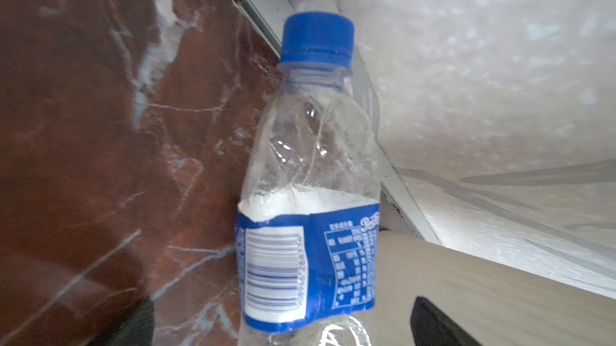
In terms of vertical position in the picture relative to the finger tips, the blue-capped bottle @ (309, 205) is further up.
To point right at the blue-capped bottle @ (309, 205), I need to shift 1 cm to the right and 4 cm up.
